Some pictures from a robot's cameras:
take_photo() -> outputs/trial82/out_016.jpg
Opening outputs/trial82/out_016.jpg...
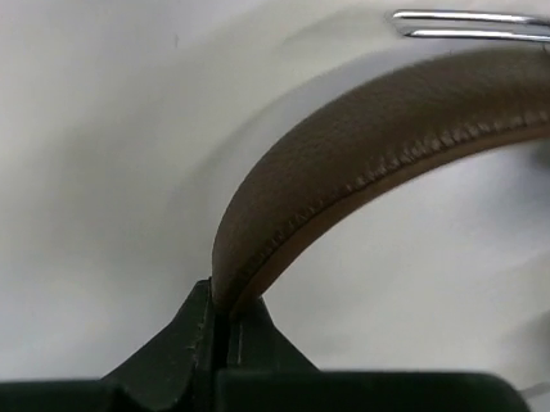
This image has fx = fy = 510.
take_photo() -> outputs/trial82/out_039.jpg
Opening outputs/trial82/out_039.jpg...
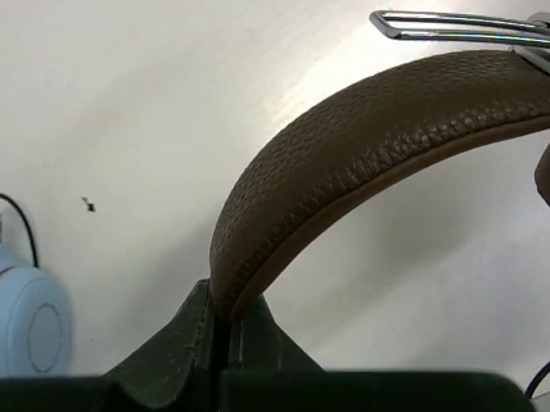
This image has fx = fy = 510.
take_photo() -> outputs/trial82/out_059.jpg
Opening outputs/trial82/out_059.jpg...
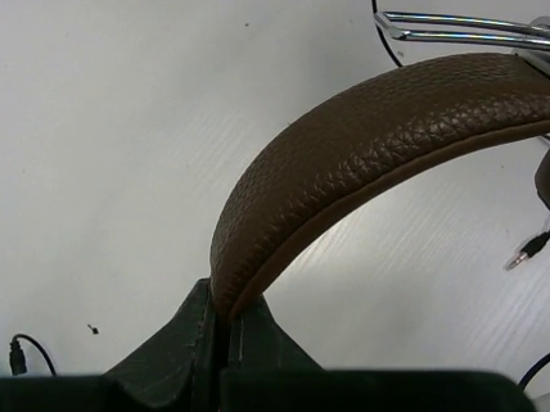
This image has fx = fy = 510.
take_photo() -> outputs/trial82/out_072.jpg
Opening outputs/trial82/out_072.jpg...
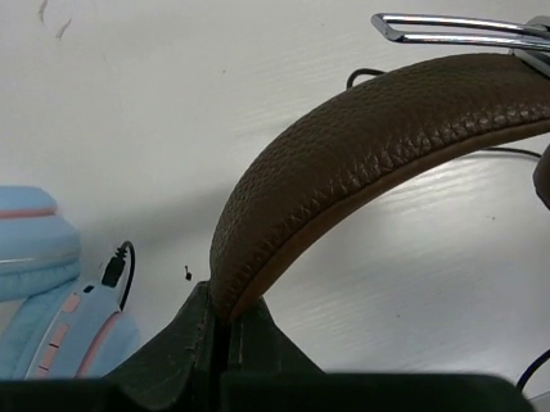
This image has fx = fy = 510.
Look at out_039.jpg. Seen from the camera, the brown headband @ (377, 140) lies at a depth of 95 mm.
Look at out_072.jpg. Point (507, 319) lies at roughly 318 mm from the camera.
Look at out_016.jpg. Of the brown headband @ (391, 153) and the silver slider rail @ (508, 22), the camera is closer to the brown headband.
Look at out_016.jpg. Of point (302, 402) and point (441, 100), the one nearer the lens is point (302, 402).
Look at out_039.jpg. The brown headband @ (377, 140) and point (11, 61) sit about 242 mm from each other.
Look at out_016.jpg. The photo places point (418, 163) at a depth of 95 mm.
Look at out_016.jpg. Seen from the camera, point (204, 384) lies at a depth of 75 mm.
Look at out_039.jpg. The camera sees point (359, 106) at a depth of 102 mm.
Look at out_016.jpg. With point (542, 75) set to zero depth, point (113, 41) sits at 39 mm.
